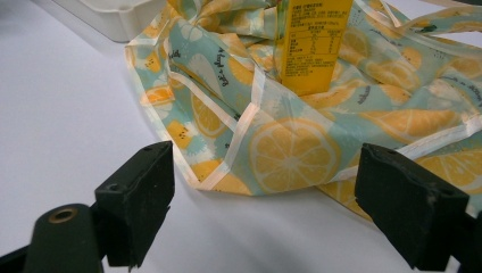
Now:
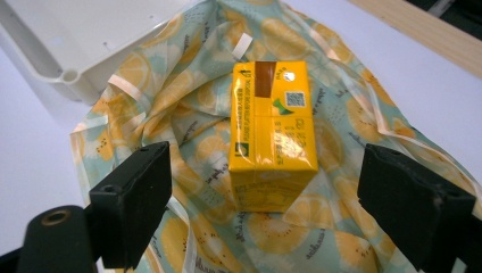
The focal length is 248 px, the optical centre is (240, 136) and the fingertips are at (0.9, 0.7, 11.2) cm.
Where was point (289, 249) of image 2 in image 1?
[340, 101]
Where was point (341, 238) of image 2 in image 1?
[386, 87]
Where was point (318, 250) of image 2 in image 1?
[368, 97]
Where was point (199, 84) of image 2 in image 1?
[236, 8]
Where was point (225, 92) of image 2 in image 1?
[257, 16]
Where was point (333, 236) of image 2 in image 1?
[378, 87]
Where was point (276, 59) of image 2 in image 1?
out of view
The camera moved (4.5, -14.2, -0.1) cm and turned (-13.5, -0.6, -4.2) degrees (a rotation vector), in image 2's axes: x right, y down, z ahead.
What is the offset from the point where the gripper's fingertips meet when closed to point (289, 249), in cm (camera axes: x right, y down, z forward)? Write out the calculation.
Match in image 1: (340, 101)
Lens distortion: small
Without the rotation = (340, 101) rotated by (13.5, 0.6, 4.2) degrees = (354, 46)
Disparity in y = 46 - 249 = -203 px
Pixels from centre = 46 - 136 = -90 px
Depth = (focal length · move down - pixels from centre · move ahead) / disparity = (248 · (-14.2) - (-90) · (-0.1)) / (-203) = (-3521.6 - 9) / (-203) = -3530.6 / (-203) = 17.4 cm
Right of the camera = (x - centre x) · depth / focal length = (289 - 240) · 17.4 / 248 = 3.4 cm
Down from the camera = (y - centre y) · depth / focal length = (249 - 136) · 17.4 / 248 = 7.9 cm
From the fingertips = (right, down, depth) - fingertips = (3.4, 7.9, 17.4) - (0.9, 0.7, 11.2) = (2.5, 7.2, 6.2) cm
If I closed now, would that point be between the fingertips? no
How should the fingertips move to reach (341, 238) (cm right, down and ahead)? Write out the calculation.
Match in image 1: (386, 87)
Lens distortion: small
Without the rotation = (386, 87) rotated by (13.5, 0.6, 4.2) degrees = (406, 34)
Disparity in y = 34 - 238 = -204 px
Pixels from centre = 34 - 136 = -102 px
Depth = (focal length · move down - pixels from centre · move ahead) / disparity = (248 · (-14.2) - (-102) · (-0.1)) / (-204) = (-3521.6 - 10.2) / (-204) = -3531.8 / (-204) = 17.3 cm
Right of the camera = (x - centre x) · depth / focal length = (341 - 240) · 17.3 / 248 = 7.0 cm
Down from the camera = (y - centre y) · depth / focal length = (238 - 136) · 17.3 / 248 = 7.1 cm
From the fingertips = (right, down, depth) - fingertips = (7.0, 7.1, 17.3) - (0.9, 0.7, 11.2) = (6.1, 6.4, 6.1) cm
If I closed now, would that point be between the fingertips? no
